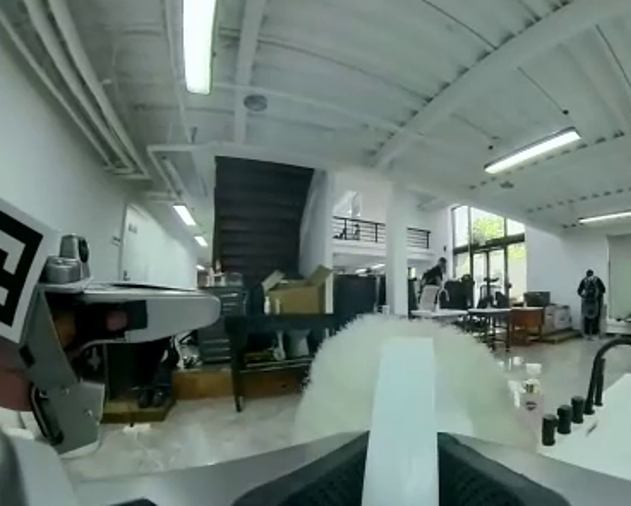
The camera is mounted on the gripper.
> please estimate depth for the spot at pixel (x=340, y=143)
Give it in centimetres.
The spot at pixel (x=340, y=143) sits about 331.2 cm away.
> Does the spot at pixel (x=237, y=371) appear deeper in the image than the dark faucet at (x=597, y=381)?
Yes
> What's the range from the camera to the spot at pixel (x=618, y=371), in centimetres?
Roughly 152.8 cm from the viewpoint.
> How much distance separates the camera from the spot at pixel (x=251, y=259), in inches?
Close to 190.5 in.
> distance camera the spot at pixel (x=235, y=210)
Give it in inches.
The camera is 163.4 in from the spot at pixel (x=235, y=210).
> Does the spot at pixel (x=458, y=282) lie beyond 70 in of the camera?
Yes
